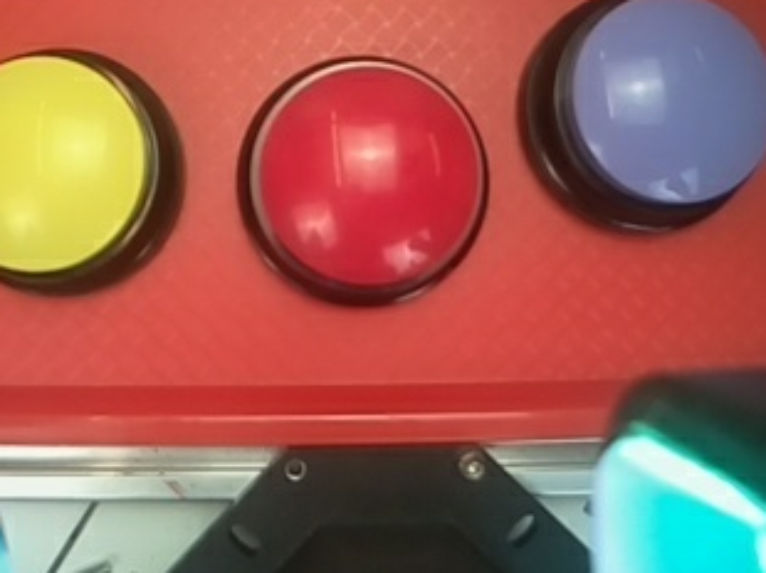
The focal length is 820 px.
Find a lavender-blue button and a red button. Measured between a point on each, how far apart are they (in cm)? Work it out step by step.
Lavender-blue button: at (656, 104), depth ≈ 26.4 cm
Red button: at (364, 179), depth ≈ 26.1 cm
Difference in the image plane ≈ 9.9 cm
Depth difference = 26.4 - 26.1 = 0.3 cm
Straight-line distance = sqrt(difference in the image plane^2 + depth difference^2) = sqrt(9.9^2 + 0.3^2) = 9.9 cm
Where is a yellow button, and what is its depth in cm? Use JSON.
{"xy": [50, 169], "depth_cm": 25.7}
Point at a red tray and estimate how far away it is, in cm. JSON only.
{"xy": [300, 408], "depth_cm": 27.6}
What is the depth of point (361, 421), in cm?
27.4
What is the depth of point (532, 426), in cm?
27.5
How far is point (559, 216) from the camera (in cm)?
29.4
